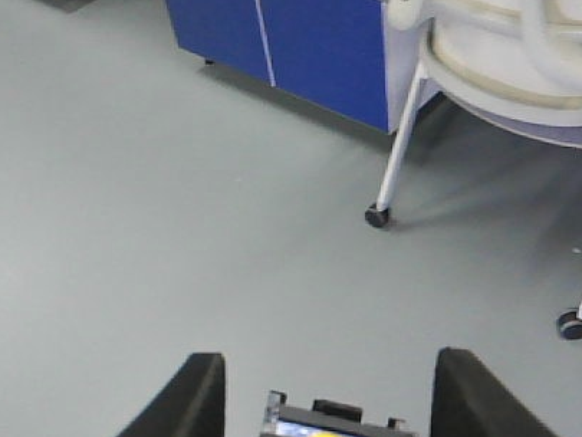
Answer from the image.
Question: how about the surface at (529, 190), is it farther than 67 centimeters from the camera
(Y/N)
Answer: Y

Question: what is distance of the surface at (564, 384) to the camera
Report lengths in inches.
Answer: Somewhere near 49.0 inches.

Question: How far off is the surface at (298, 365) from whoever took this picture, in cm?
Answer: About 135.2 centimeters from the camera.

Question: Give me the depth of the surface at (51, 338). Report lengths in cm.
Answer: Its depth is about 147.9 centimeters.

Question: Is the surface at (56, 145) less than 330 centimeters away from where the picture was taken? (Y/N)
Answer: Y

